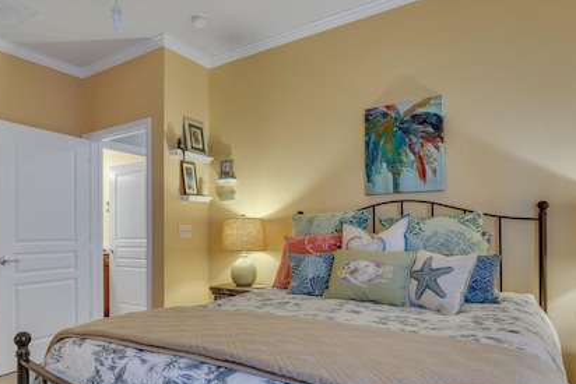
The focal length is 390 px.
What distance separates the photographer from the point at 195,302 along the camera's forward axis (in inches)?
134

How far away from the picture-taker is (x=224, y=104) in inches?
145

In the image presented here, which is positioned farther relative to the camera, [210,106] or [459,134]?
[210,106]

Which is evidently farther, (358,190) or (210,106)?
(210,106)

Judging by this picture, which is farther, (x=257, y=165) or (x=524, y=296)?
(x=257, y=165)

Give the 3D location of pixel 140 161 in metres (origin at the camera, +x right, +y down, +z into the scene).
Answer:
(-1.92, -0.39, 4.94)

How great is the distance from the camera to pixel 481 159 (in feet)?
8.59

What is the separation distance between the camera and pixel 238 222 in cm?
315

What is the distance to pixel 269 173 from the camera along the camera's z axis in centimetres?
337

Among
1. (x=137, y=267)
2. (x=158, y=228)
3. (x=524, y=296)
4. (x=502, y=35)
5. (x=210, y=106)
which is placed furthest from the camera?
(x=137, y=267)

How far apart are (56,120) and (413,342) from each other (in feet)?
12.2

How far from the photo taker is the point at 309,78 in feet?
10.7

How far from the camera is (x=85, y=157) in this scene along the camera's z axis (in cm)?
362

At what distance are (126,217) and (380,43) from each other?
11.2 ft

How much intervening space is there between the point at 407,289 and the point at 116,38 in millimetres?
3012

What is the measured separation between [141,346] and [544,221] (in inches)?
90.4

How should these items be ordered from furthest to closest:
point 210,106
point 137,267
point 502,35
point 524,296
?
point 137,267 > point 210,106 > point 502,35 > point 524,296

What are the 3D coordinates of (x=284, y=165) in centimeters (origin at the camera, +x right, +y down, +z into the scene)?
(-4, -21, 330)

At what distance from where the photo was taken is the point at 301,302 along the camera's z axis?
6.61 feet

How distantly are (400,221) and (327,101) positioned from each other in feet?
4.03

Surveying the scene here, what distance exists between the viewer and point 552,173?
2430 millimetres

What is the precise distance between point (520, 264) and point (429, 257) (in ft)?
2.72

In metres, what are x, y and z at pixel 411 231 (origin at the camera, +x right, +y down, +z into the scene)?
(0.71, 0.24, 2.36)
